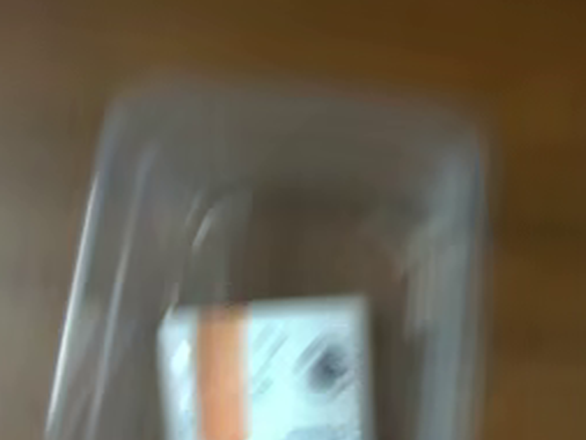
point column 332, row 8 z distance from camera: 13.4 in
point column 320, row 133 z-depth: 13.0 in
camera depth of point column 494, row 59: 13.1 in
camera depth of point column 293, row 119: 13.1 in
